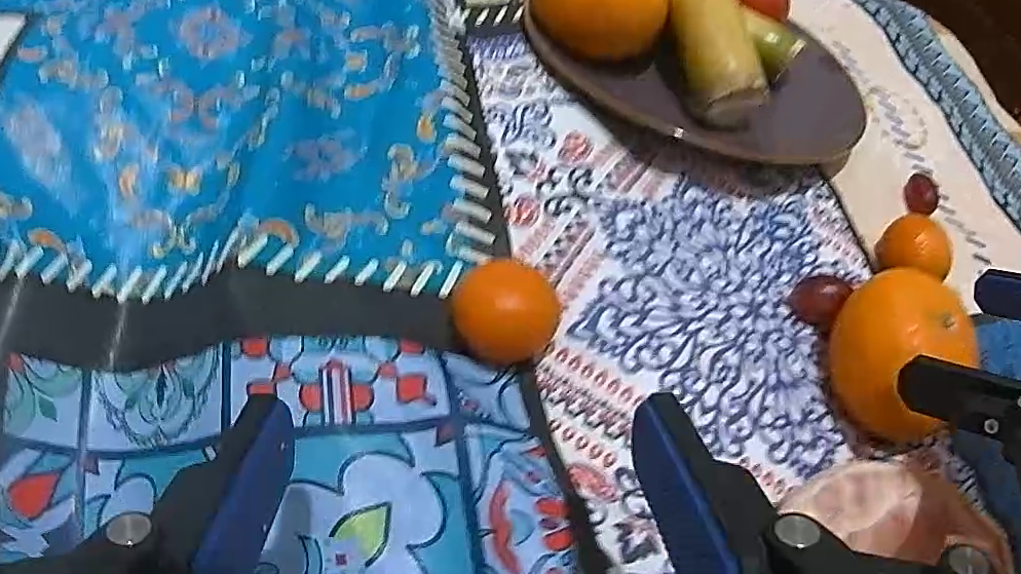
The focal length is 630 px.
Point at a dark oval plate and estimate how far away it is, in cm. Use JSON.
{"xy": [809, 119], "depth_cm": 29.2}
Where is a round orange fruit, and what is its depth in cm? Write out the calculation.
Pixel: (506, 309)
Opposite edges: (472, 270), (539, 354)
Span in pixels = √((539 − 472)² + (354 − 270)²) = 107 px
Real span ≈ 3.3 cm
Depth = focal length × real span ÷ span in pixels = 630 × 3.3 ÷ 107 = 19.4 cm
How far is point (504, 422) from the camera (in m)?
0.18
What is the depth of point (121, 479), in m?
0.17
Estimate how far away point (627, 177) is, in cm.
25.2
